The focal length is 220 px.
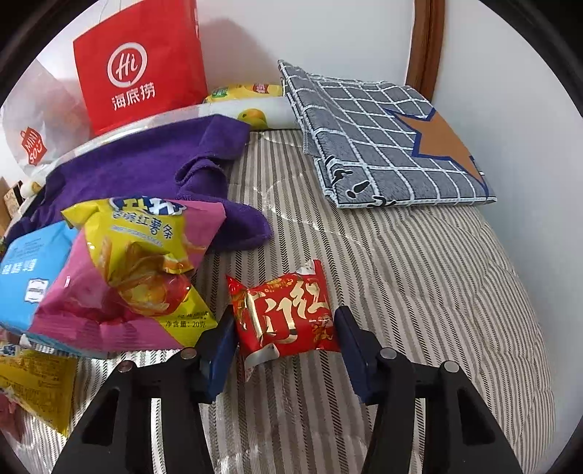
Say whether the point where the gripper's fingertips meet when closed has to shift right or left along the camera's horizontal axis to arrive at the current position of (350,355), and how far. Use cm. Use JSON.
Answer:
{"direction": "right", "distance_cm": 2.6}

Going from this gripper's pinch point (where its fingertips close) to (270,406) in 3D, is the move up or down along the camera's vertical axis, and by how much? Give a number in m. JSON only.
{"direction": "down", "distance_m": 0.042}

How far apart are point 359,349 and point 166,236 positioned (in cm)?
8.9

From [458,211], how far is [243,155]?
26.3 centimetres

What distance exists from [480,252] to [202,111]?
0.385 meters

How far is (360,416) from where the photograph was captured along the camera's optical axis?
9.1 centimetres

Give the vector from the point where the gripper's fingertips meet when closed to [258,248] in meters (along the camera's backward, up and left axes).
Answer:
(-0.030, 0.040, 0.022)

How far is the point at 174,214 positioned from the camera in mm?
89

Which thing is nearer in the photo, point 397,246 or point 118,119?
point 397,246

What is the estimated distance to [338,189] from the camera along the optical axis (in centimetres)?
16.6

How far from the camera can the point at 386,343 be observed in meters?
0.117

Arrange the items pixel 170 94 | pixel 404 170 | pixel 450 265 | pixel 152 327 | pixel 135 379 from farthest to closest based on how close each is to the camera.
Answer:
1. pixel 170 94
2. pixel 404 170
3. pixel 450 265
4. pixel 152 327
5. pixel 135 379

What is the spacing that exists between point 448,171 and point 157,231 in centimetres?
28.6

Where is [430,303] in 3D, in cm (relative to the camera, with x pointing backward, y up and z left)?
(-13.3, -3.6, -10.2)

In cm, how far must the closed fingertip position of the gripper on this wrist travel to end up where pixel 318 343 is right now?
2.9

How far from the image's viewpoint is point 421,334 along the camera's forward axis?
0.119m

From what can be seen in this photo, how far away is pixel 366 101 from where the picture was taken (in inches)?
10.76

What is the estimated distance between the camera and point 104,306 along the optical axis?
2.76 inches

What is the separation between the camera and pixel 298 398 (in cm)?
9.9

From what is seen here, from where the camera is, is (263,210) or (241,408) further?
(263,210)

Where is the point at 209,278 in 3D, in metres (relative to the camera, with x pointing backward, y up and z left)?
(-0.143, -0.016, 0.052)

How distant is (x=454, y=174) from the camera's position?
0.198 meters

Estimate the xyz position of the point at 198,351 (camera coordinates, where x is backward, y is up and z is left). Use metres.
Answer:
(-0.078, -0.039, 0.035)

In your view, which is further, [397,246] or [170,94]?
[170,94]

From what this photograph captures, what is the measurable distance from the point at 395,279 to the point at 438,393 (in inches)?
3.90

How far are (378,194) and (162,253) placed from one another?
0.158 m

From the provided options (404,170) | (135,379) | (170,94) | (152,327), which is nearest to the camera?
(135,379)
